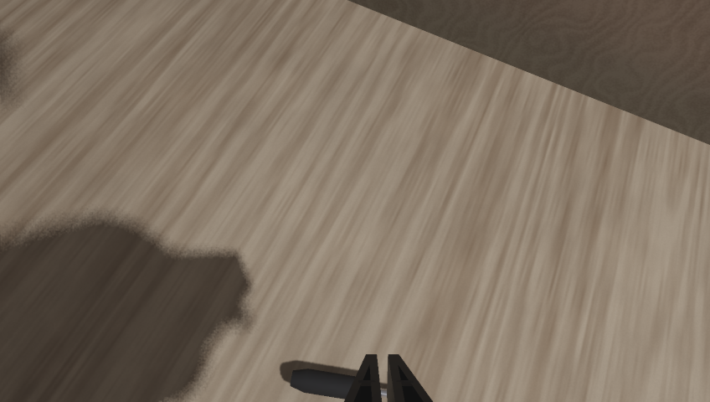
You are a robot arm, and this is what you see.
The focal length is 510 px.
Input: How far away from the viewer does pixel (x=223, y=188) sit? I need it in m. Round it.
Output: Approximately 0.29 m.
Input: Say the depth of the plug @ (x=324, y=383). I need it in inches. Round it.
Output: I'd estimate 9 in.
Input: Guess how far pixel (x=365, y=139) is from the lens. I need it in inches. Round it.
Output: I'd say 13 in.
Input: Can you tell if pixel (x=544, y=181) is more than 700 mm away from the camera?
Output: no
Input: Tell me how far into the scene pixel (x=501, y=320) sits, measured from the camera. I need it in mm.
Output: Maybe 271 mm.
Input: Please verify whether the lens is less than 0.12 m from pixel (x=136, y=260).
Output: no
